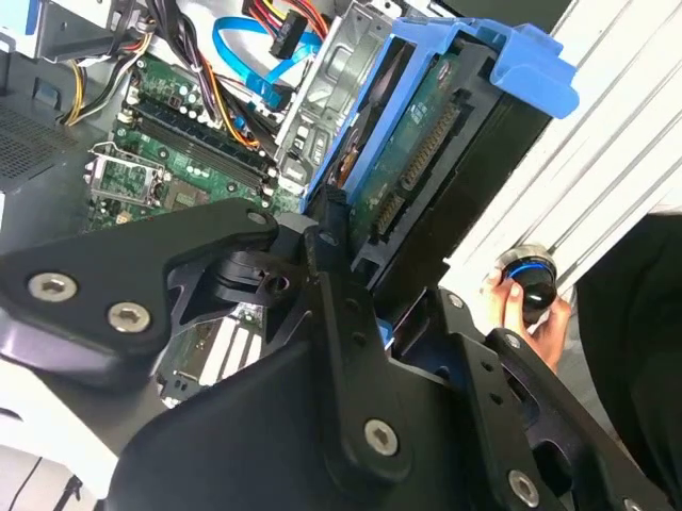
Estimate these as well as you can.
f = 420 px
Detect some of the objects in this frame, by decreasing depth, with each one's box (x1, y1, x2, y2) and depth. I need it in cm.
1. green motherboard: [87, 56, 299, 230]; 42.9 cm
2. green motherboard: [350, 53, 459, 249]; 11.9 cm

